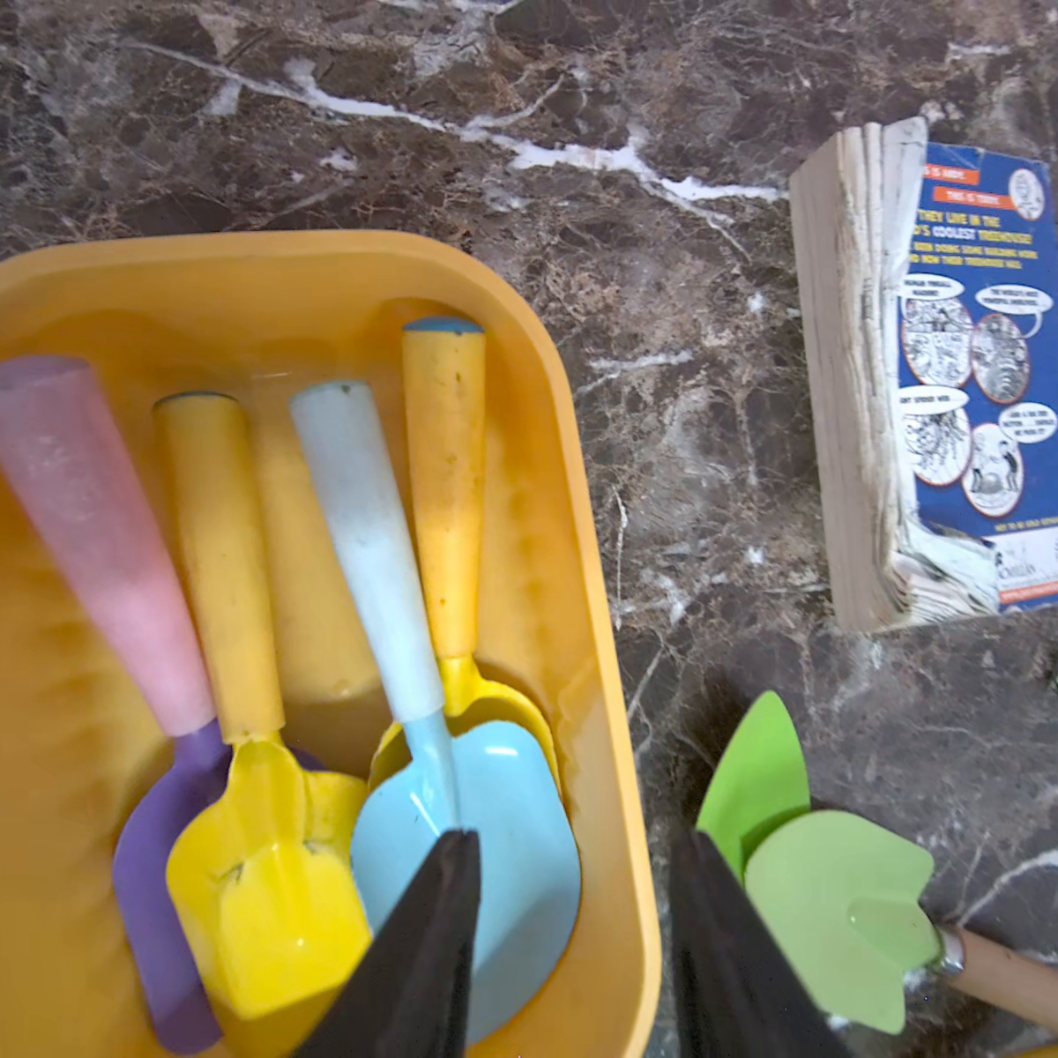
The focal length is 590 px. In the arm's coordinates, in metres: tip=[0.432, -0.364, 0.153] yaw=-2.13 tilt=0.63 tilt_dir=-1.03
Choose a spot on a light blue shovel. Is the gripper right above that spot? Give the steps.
Light blue shovel: pixel (378, 550)
Spot straight below the gripper: (472, 710)
Error right in the image ≈ -0.032 m
Error up in the image ≈ 0.049 m
Image right, in the arm's axes = (cos(yaw), sin(yaw)) = (cos(-2.13), sin(-2.13)) = (-0.531, -0.848)
Image up, in the arm's axes = (-sin(yaw), cos(yaw)) = (0.848, -0.531)
Move = error right × image right + error up × image up = -0.032 × (-0.531, -0.848) + 0.049 × (0.848, -0.531) = (0.059, 0.001) m
Goal = tip + move = (0.432, -0.364) + (0.059, 0.001) = (0.491, -0.363) m
Distance to move = √(0.059² + 0.001²) = 0.059 m
Lined up (within 0.02 m)? 0.059 ≥ 0.02, so no
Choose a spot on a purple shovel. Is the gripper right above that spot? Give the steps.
Purple shovel: pixel (85, 514)
Spot straight below the gripper: (472, 710)
Error right in the image ≈ -0.101 m
Error up in the image ≈ 0.057 m
Image right, in the arm's axes = (cos(yaw), sin(yaw)) = (cos(-2.13), sin(-2.13)) = (-0.531, -0.848)
Image up, in the arm's axes = (-sin(yaw), cos(yaw)) = (0.848, -0.531)
Move = error right × image right + error up × image up = -0.101 × (-0.531, -0.848) + 0.057 × (0.848, -0.531) = (0.102, 0.055) m
Goal = tip + move = (0.432, -0.364) + (0.102, 0.055) = (0.534, -0.309) m
Distance to move = √(0.102² + 0.055²) = 0.116 m
Lined up (within 0.02 m)? 0.116 ≥ 0.02, so no
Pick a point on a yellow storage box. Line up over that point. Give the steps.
Yellow storage box: pixel (222, 253)
Spot straight below the gripper: (472, 710)
Error right in the image ≈ -0.071 m
Error up in the image ≈ 0.119 m
Image right, in the arm's axes = (cos(yaw), sin(yaw)) = (cos(-2.13), sin(-2.13)) = (-0.531, -0.848)
Image up, in the arm's axes = (-sin(yaw), cos(yaw)) = (0.848, -0.531)
Move = error right × image right + error up × image up = -0.071 × (-0.531, -0.848) + 0.119 × (0.848, -0.531) = (0.139, -0.003) m
Goal = tip + move = (0.432, -0.364) + (0.139, -0.003) = (0.571, -0.367) m
Distance to move = √(0.139² + (-0.003)²) = 0.139 m
Lined up before the move (within 0.02 m)? 0.139 ≥ 0.02, so no
